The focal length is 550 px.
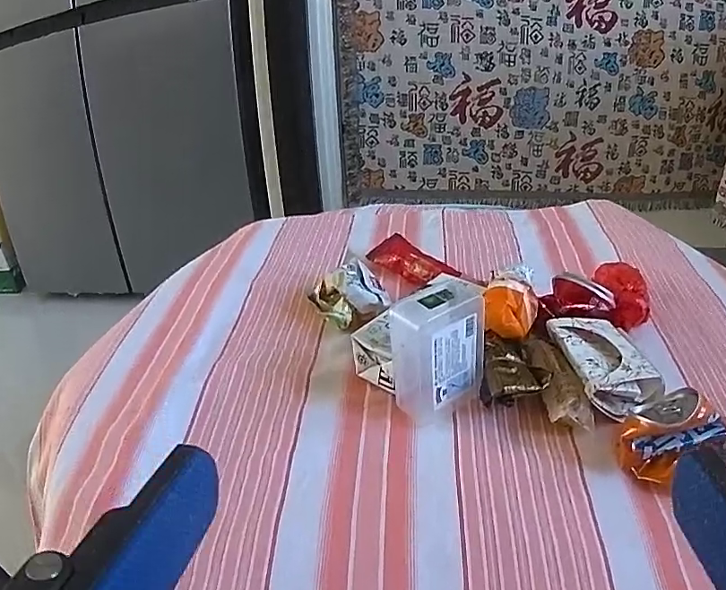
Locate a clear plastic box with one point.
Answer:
[440, 351]

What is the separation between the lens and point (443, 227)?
2.087 ft

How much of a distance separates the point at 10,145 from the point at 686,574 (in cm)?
160.0

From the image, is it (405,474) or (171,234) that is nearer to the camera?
(405,474)

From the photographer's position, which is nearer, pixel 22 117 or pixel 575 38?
pixel 575 38

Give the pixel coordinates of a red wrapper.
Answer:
(624, 293)

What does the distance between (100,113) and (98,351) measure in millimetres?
912

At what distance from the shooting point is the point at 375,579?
0.28 meters

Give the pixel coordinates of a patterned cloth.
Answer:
[543,87]

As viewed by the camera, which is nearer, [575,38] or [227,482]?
[227,482]

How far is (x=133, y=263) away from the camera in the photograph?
1369mm

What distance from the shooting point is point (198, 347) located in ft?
1.54

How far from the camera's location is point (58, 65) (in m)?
1.10

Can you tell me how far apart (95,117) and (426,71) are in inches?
31.00

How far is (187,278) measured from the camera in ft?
1.89

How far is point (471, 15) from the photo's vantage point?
1.02 metres

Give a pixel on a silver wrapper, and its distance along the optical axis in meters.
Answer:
(601,365), 0.358 meters

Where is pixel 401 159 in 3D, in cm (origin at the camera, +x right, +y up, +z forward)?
(8.2, 30.6, 121.4)

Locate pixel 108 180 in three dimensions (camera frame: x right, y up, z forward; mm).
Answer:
(-642, 276, 1249)

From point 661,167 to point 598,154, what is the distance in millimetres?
170

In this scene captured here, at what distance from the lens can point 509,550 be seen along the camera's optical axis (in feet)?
0.93

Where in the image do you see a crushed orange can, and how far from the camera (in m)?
[673, 441], 0.300 m

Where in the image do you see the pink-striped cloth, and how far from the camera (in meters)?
[453, 562], 0.282 meters
